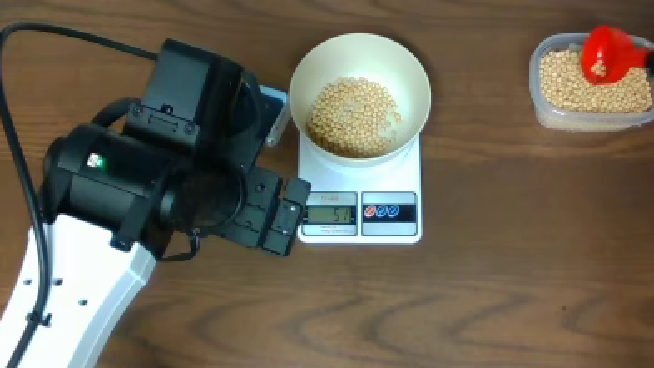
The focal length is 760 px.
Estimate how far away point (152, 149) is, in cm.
45.1
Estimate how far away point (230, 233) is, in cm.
61.3
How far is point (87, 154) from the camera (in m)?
0.445
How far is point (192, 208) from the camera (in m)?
0.486
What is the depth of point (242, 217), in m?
0.611
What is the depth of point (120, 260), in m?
0.426
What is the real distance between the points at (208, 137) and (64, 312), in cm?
16.2
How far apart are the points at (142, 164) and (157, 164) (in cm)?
0.9
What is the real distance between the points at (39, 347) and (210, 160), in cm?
20.5
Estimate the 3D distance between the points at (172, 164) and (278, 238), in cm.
19.4
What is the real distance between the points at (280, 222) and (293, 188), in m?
0.030
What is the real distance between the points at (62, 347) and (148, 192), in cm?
9.7
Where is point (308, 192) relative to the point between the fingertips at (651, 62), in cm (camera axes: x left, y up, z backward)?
35.8, -14.0, 17.2
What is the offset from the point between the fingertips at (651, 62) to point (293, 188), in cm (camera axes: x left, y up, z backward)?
37.0, -13.7, 16.8
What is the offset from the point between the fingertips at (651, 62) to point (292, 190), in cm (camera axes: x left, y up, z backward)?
37.1, -13.8, 16.8
